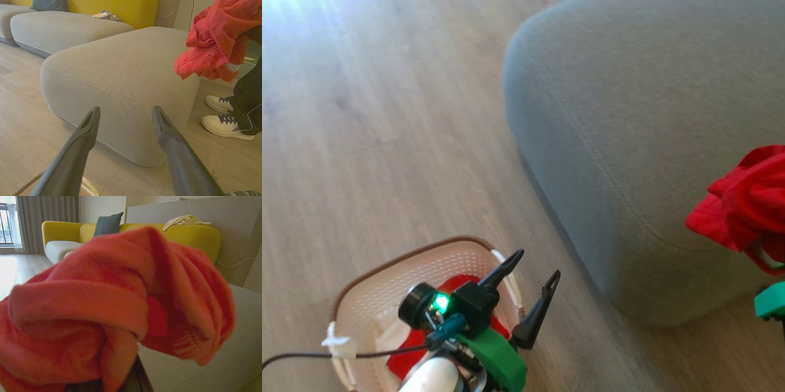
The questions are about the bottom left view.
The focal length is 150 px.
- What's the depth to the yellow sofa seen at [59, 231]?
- Close to 2.5m.
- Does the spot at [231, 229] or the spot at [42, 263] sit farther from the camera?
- The spot at [42, 263] lies farther out.
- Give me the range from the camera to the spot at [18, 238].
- Looks like 2.9m.
